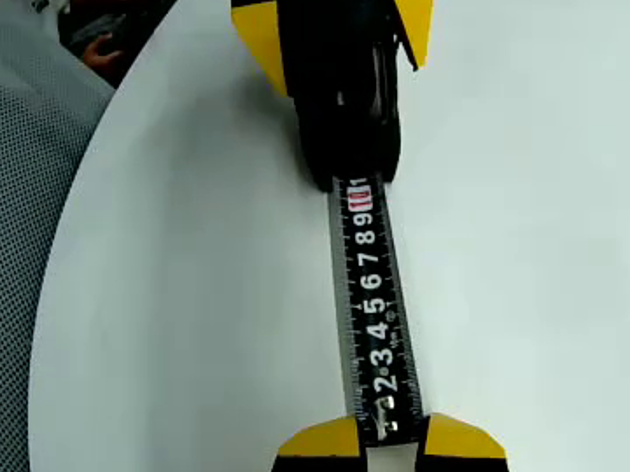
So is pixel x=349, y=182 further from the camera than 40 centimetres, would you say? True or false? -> false
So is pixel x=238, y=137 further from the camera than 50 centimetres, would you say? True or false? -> false
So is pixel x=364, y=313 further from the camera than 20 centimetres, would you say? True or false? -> false
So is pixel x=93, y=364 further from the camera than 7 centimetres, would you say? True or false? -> true
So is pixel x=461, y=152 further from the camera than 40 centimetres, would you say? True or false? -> false
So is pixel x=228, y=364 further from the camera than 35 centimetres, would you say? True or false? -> false
